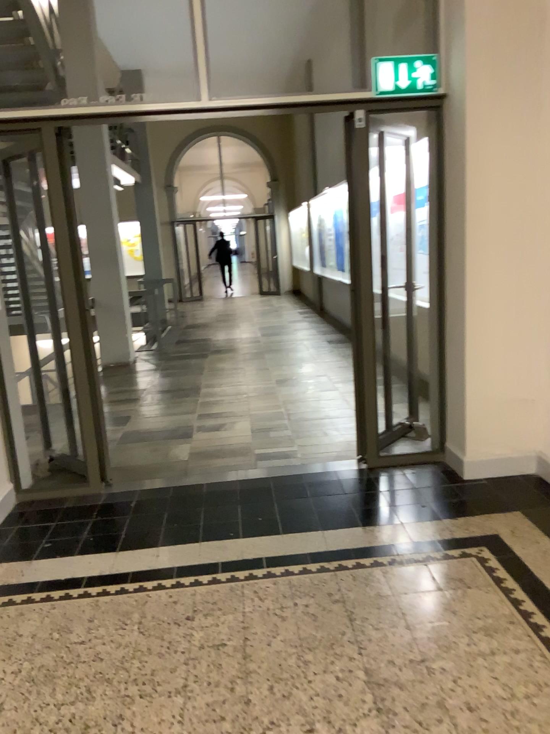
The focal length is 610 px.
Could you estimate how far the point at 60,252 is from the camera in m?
3.51

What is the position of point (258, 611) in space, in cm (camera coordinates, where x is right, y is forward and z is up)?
(-7, 241, -97)

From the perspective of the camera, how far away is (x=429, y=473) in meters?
3.61

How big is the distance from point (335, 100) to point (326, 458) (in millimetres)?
2169

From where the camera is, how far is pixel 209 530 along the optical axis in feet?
10.2

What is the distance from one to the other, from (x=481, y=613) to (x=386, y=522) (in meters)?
0.82

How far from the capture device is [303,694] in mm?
1945

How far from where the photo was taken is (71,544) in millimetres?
3025

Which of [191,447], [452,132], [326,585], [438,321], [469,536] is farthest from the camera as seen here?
[191,447]

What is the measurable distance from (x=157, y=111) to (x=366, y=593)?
2.67 metres

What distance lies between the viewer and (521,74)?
10.4 feet

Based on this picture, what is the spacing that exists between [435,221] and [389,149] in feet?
1.81

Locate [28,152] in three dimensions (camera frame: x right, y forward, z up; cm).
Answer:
(-154, 377, 132)

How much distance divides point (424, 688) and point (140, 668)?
0.96 m

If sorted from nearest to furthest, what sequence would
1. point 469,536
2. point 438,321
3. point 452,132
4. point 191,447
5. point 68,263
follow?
point 469,536, point 452,132, point 68,263, point 438,321, point 191,447

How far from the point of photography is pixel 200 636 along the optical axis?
89.4 inches

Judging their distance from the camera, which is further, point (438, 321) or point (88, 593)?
point (438, 321)

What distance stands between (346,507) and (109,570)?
4.11 ft

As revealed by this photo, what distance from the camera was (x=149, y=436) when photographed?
4.67 meters

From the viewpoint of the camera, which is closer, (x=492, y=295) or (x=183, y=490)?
(x=492, y=295)

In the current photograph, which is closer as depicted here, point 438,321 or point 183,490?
point 183,490

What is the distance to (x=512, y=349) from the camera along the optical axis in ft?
11.3

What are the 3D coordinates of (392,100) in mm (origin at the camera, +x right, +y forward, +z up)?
(651, 3398, 1478)
